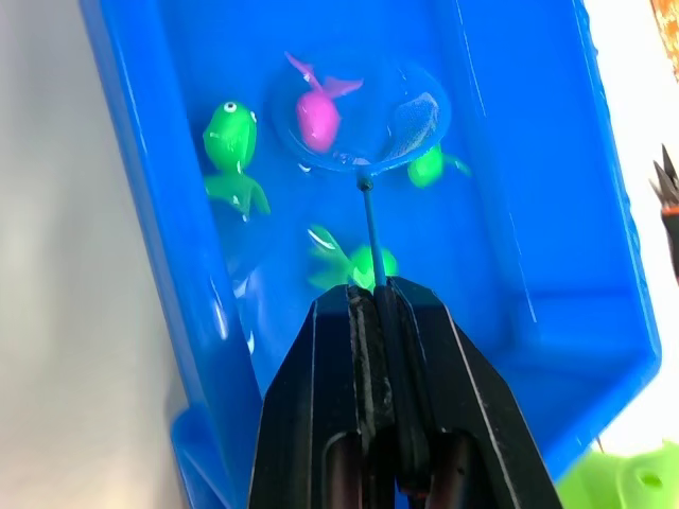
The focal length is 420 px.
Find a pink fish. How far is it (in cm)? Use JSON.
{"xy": [319, 119], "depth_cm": 16.4}
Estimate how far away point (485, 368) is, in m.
0.07
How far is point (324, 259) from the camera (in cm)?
17.5
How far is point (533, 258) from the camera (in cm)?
22.6
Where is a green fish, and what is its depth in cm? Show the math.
Pixel: (229, 137)
Edges: (223, 104), (240, 212)
Span in the image = √((240 − 223)² + (212 − 104)²) = 109 px
True span ≈ 3.9 cm
Distance from the camera = focal length × true span ÷ span in the image = 420 × 3.9 ÷ 109 = 15.0 cm
